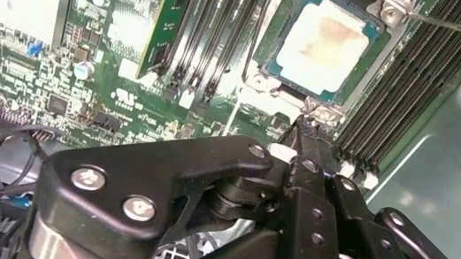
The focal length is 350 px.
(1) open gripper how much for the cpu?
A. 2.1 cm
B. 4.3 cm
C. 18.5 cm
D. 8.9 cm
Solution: B
